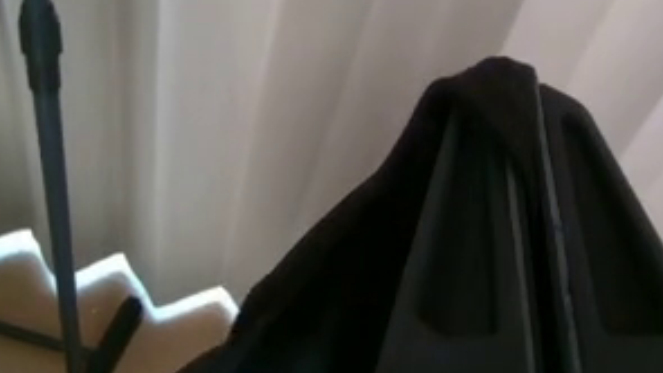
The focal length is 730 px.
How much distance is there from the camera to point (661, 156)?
0.837 metres

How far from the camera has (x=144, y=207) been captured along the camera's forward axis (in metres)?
1.216

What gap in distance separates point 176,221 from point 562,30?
716 millimetres

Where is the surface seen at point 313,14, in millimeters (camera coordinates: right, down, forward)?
(-18, -207, 887)

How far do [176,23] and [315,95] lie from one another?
7.37 inches

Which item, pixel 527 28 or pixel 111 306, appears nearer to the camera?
pixel 527 28

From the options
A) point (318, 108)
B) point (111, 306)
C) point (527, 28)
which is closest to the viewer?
point (527, 28)

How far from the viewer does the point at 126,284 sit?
146.7 cm

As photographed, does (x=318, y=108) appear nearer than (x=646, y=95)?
No

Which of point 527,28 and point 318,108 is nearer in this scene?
point 527,28

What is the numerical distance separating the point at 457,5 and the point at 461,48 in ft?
0.180

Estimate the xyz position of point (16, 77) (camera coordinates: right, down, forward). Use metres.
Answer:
(-0.416, -0.150, 1.067)

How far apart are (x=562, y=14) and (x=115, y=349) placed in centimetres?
99.8

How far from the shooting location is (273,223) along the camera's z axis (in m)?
1.182

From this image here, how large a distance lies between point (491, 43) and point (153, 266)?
2.499 feet

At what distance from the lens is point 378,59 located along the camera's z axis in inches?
34.10

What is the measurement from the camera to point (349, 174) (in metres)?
1.032

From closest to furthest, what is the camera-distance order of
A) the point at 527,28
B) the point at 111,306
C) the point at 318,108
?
the point at 527,28, the point at 318,108, the point at 111,306

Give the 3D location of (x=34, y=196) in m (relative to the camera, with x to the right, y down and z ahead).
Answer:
(-0.483, 0.014, 1.324)

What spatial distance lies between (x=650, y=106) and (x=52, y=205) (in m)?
0.682

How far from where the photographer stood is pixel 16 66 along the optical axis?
1045 millimetres

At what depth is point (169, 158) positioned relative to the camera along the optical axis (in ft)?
3.597

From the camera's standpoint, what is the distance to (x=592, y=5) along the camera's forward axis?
720 millimetres
